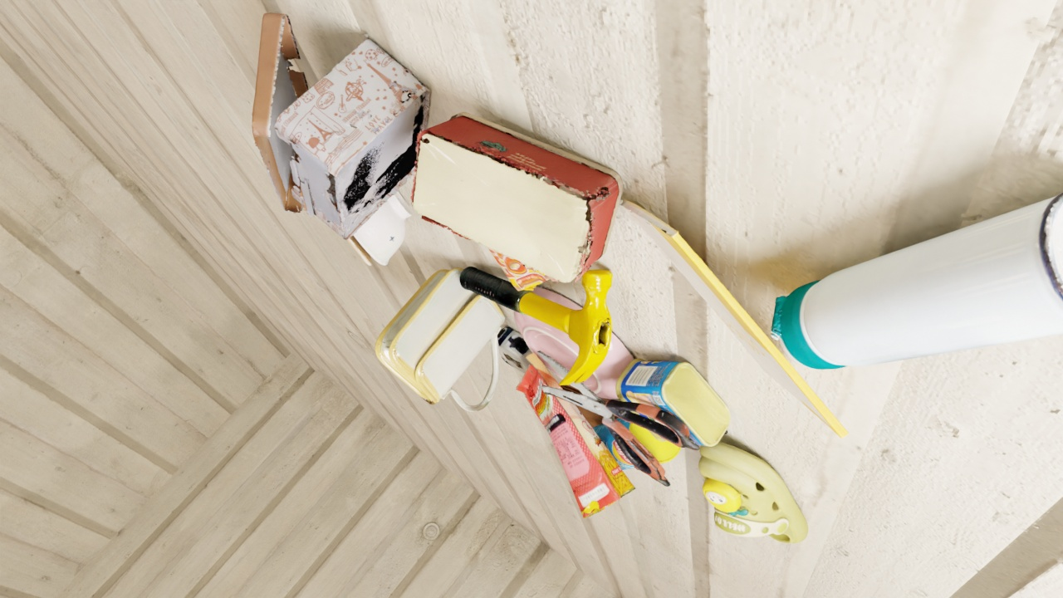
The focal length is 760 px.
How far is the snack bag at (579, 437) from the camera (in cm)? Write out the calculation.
Edge pixels: (527, 356), (621, 498)
Physical span ≈ 22.0 cm
Span in pixels = √((621 − 527)² + (498 − 356)²) = 170 px
Depth = focal length × physical span ÷ span in pixels = 760 × 22.0 ÷ 170 = 98.4 cm
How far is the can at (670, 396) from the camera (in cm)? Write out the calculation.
Edge pixels: (628, 366), (729, 425)
Physical span ≈ 12.8 cm
Span in pixels = √((729 − 628)² + (425 − 366)²) = 117 px
Depth = focal length × physical span ÷ span in pixels = 760 × 12.8 ÷ 117 = 83.1 cm
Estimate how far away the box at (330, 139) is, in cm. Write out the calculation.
Edge pixels: (266, 14), (348, 237)
Physical span ≈ 23.7 cm
Span in pixels = √((348 − 266)² + (237 − 14)²) = 238 px
Depth = focal length × physical span ÷ span in pixels = 760 × 23.7 ÷ 238 = 75.7 cm
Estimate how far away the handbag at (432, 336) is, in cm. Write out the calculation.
Edge pixels: (462, 270), (382, 365)
Physical span ≈ 16.8 cm
Span in pixels = √((462 − 382)² + (365 − 270)²) = 124 px
Depth = focal length × physical span ÷ span in pixels = 760 × 16.8 ÷ 124 = 103.0 cm
